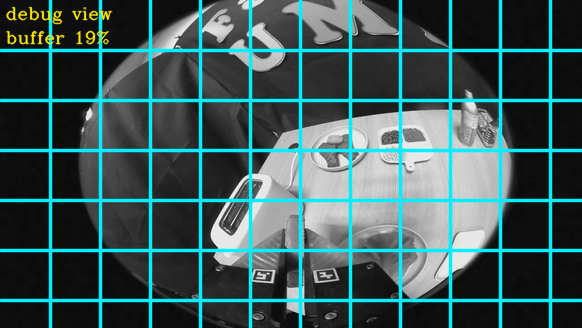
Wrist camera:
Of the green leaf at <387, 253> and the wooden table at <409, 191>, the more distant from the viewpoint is the wooden table.
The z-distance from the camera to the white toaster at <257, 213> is 270 millimetres.
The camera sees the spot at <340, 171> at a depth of 438 millimetres.
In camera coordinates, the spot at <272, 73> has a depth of 607 millimetres.
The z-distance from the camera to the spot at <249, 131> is 948 millimetres.
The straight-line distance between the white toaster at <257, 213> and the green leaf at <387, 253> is 272 millimetres.
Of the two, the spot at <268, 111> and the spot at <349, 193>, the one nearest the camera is the spot at <349, 193>.
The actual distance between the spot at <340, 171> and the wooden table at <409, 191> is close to 217 millimetres.
